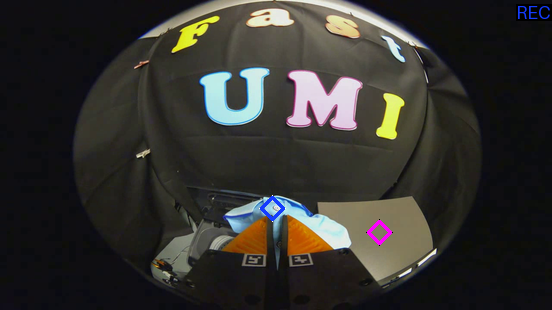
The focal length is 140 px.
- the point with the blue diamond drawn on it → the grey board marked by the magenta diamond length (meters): 0.362
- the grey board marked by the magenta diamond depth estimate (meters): 0.273
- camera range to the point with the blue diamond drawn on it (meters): 0.158
